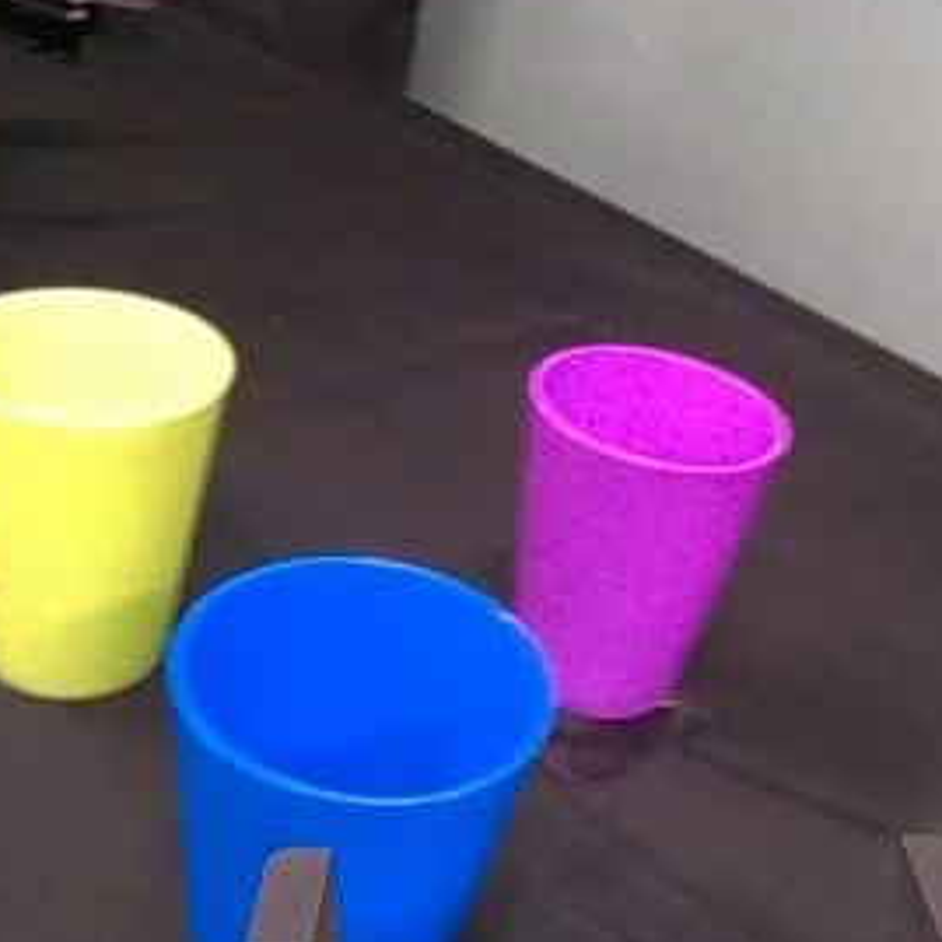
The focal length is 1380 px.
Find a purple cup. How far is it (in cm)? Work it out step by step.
Pixel: (597, 569)
Edges: (526, 483), (726, 577)
Size in pixels = √((726 - 526)² + (577 - 483)²) = 221 px
True size ≈ 5.4 cm
Depth = focal length · true size / size in pixels = 1380 · 5.4 / 221 = 33.7 cm
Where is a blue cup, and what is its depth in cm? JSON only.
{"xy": [362, 705], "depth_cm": 27.7}
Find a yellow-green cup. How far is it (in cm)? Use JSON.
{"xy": [89, 372], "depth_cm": 33.2}
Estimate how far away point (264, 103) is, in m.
0.735
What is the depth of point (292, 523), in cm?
40.7
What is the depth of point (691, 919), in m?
0.305
